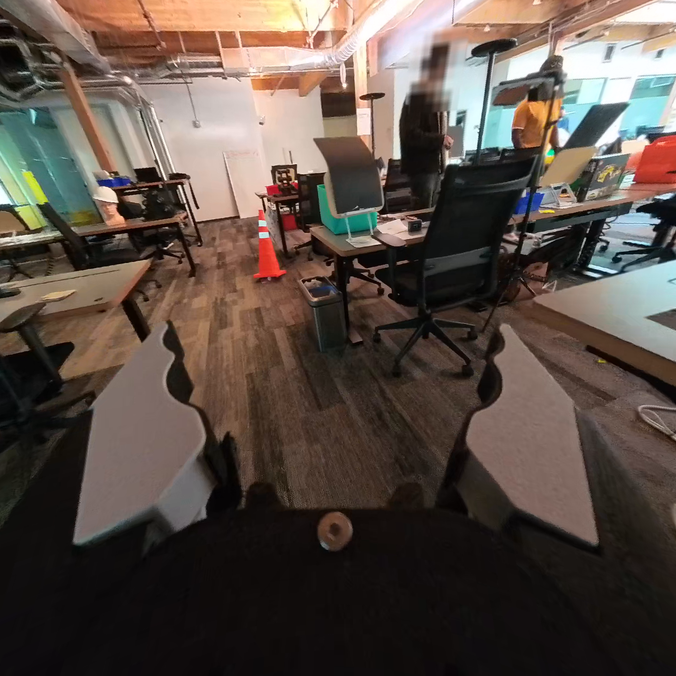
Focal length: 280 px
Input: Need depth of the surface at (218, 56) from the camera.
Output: 497.0 centimeters
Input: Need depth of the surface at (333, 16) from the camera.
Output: 491.5 centimeters
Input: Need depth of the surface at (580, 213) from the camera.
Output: 202.2 centimeters
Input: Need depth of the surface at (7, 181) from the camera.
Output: 462.4 centimeters
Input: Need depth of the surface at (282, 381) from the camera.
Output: 170.8 centimeters
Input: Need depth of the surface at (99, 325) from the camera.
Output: 263.7 centimeters
